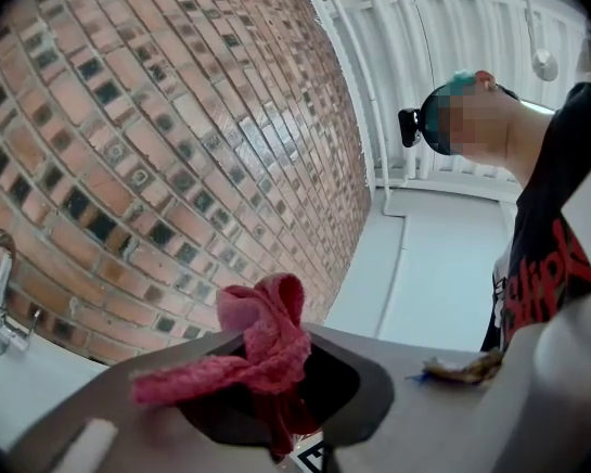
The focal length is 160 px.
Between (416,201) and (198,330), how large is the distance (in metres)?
1.910

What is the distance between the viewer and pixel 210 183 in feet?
1.239

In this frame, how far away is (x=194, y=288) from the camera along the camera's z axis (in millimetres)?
382

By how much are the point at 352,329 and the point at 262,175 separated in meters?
1.110

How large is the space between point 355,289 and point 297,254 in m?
0.732

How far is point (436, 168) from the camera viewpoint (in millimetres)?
1358

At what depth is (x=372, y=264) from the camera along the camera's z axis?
1258 millimetres

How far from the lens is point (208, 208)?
0.385 meters

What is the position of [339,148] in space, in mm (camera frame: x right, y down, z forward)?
(262, -521, 888)

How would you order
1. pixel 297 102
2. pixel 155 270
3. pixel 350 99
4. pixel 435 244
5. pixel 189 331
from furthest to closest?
pixel 435 244, pixel 350 99, pixel 297 102, pixel 189 331, pixel 155 270

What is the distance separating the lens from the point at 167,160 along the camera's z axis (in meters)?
0.286

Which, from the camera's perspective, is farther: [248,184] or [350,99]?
[350,99]

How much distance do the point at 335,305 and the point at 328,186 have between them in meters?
0.873

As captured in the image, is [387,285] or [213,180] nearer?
[213,180]

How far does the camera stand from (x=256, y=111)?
1.417 ft

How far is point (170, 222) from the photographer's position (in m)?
0.317

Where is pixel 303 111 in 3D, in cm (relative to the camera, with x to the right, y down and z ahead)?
(3.3, -52.4, 59.2)
